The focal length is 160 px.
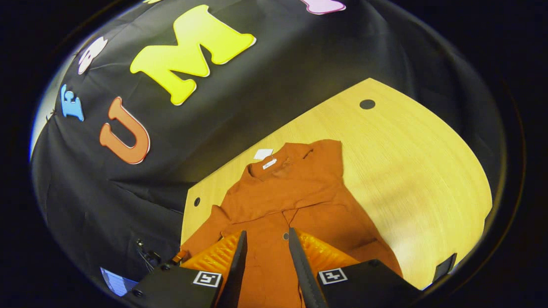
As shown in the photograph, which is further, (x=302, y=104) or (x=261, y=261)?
(x=302, y=104)

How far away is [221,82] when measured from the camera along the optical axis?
1.410ft

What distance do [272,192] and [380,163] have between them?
1.010 ft

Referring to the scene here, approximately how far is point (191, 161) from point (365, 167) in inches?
25.32

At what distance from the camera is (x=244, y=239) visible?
4.75 inches

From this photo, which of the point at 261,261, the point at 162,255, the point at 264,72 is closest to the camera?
the point at 261,261

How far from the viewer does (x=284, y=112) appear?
564 mm

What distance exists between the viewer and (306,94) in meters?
0.523

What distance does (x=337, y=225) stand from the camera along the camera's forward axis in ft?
0.965

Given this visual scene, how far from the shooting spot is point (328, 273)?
0.198 feet

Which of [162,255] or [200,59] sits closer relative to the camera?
[200,59]

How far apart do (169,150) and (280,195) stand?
0.490 m

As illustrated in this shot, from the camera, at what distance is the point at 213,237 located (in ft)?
1.541

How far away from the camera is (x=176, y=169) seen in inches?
24.62

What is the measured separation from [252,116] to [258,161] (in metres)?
0.186

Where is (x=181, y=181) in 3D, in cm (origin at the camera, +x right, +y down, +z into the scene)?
(-46.5, 15.3, 68.9)

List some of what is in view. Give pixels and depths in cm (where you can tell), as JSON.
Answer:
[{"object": "orange shirt", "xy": [289, 200], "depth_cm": 39.9}, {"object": "wooden worktop", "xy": [418, 155]}]

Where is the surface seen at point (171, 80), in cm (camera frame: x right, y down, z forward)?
(-32.1, -27.7, 37.7)
